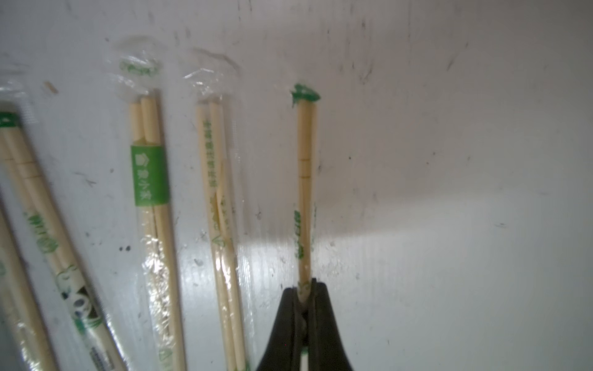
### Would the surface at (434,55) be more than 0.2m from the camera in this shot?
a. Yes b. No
b.

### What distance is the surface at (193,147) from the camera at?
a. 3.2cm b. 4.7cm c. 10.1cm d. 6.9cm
c.

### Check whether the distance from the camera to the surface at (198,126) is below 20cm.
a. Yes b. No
a.

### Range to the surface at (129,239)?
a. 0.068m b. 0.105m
b.

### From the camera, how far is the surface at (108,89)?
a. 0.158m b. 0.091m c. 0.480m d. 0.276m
b.

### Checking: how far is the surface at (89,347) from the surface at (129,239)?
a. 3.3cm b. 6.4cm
b.

